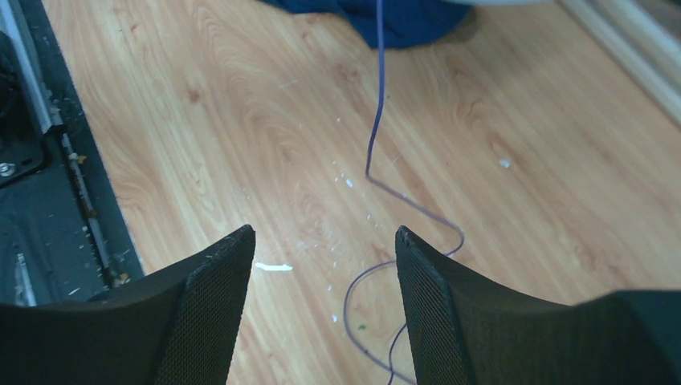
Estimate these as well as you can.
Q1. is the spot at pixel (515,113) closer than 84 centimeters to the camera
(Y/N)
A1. Y

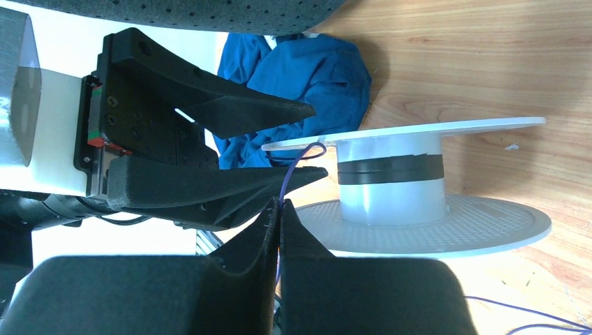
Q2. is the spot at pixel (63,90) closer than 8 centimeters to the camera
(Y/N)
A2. N

